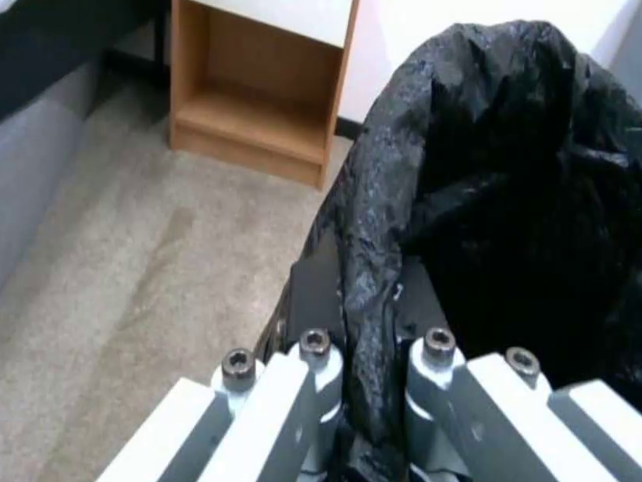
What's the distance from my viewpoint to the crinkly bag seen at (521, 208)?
19.7 centimetres
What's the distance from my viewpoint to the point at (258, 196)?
91.8 centimetres
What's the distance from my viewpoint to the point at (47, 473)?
42.2 centimetres
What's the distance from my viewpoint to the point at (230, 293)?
68.1 centimetres
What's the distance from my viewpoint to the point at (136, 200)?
79.3 centimetres
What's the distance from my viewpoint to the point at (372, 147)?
12.4 centimetres
